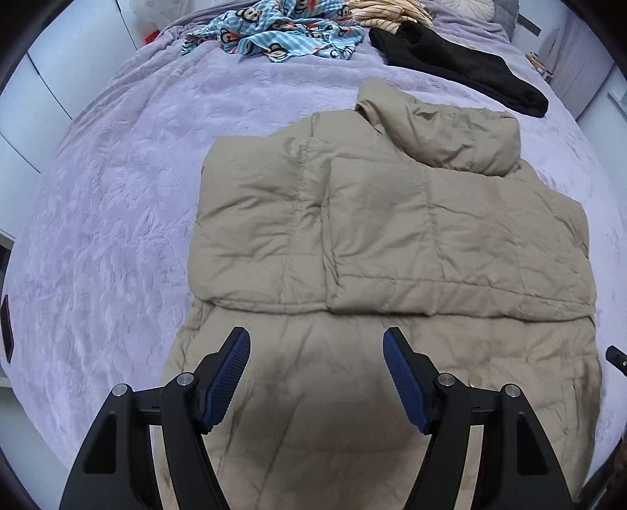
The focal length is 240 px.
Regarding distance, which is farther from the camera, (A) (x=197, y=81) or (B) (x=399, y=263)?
(A) (x=197, y=81)

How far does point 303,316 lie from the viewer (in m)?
0.188

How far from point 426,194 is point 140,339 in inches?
12.44

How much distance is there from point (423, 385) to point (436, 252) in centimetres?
14.5

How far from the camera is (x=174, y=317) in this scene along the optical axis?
199 mm

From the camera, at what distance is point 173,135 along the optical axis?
0.281 meters

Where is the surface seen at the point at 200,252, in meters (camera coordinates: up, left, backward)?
(0.013, 0.100, -0.192)

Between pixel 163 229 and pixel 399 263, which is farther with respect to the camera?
pixel 163 229

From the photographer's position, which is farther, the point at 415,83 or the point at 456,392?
the point at 415,83

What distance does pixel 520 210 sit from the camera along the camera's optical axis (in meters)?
0.188

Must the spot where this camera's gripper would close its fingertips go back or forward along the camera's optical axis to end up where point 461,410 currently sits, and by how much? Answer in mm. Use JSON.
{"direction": "back", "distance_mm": 76}

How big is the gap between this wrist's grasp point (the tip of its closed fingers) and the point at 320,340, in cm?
5.4

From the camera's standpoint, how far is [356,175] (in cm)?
20.1

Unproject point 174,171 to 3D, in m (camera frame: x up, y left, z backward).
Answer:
(0.123, 0.183, -0.255)

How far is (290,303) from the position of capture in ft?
0.606

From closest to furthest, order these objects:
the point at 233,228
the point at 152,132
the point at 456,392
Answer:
1. the point at 456,392
2. the point at 233,228
3. the point at 152,132

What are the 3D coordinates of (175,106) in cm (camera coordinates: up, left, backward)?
(29.0, 25.4, -30.9)

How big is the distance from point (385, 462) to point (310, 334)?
122 mm

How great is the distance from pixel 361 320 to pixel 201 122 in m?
0.349

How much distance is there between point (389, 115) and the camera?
0.224 meters

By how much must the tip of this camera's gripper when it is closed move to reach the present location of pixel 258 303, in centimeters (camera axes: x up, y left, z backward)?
(0.7, 4.4, -5.4)

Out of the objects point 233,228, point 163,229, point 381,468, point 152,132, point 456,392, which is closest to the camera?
point 456,392

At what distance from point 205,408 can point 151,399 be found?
0.024 m

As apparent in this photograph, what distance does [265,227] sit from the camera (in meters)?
0.197

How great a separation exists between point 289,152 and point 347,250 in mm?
110

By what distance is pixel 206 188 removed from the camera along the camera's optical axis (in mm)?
199

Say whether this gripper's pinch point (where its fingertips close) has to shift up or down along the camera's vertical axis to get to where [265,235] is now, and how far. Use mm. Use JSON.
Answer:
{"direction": "up", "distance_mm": 61}
